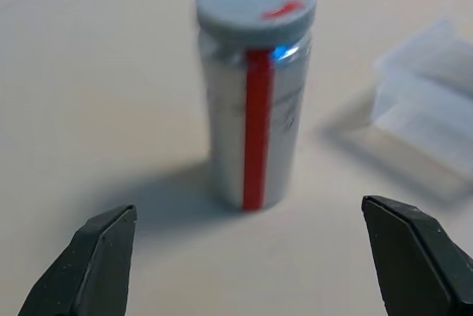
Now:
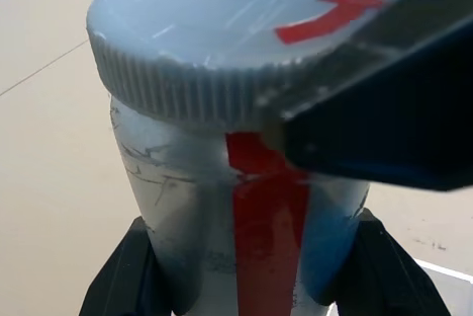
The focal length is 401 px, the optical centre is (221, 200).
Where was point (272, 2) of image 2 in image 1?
moved
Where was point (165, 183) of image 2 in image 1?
moved
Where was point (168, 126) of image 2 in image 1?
moved
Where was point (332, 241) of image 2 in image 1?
on the gripper
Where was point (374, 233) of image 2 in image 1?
on the gripper
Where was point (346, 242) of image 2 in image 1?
on the gripper
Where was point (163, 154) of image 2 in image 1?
moved
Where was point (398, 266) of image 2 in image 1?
on the gripper
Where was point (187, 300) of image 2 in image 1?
on the gripper
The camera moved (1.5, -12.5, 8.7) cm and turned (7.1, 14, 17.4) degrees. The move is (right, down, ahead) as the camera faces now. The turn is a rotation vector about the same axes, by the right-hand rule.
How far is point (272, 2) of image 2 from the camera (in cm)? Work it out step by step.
In image 1: it moved, so can't triangulate
Estimated depth ≈ 6.2 cm
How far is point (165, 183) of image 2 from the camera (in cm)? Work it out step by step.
In image 1: it moved, so can't triangulate
Estimated depth ≈ 7.0 cm
